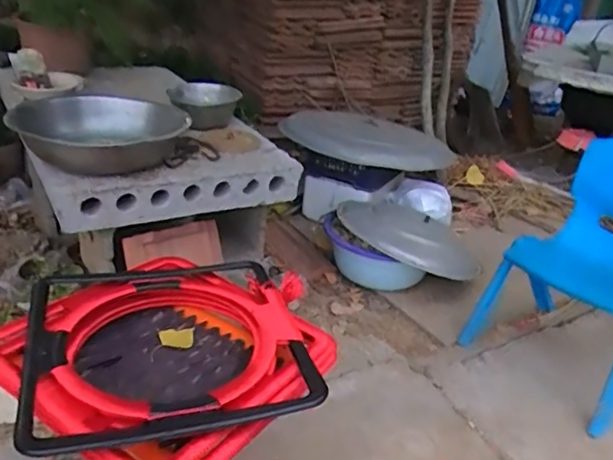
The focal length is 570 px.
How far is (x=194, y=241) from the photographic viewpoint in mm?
1202

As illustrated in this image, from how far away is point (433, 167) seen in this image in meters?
1.92

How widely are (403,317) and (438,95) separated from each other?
4.558 ft

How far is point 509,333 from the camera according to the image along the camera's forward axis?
1.46 metres

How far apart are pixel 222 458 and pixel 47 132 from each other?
0.71m

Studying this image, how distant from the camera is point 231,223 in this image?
47.86 inches

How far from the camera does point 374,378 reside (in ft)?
4.09

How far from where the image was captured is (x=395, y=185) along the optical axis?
6.433ft

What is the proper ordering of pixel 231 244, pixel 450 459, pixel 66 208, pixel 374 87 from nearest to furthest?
1. pixel 66 208
2. pixel 450 459
3. pixel 231 244
4. pixel 374 87

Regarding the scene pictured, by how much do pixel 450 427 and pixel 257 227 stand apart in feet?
1.92

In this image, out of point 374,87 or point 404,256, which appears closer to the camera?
point 404,256

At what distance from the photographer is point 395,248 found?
4.958ft

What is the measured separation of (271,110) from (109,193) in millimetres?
1634

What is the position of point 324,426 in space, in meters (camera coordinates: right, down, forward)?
(0.037, 0.401, 1.168)

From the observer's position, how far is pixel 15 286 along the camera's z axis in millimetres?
1372

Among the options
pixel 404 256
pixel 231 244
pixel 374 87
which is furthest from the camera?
pixel 374 87

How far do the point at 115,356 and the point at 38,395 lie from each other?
126 mm

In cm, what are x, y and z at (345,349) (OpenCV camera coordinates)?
(9.3, 28.1, 133.8)

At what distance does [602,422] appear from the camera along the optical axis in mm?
1143

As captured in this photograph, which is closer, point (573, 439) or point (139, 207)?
point (139, 207)

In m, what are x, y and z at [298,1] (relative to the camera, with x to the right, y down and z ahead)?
(-0.032, -0.909, 2.233)

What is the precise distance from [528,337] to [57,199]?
114.4 centimetres
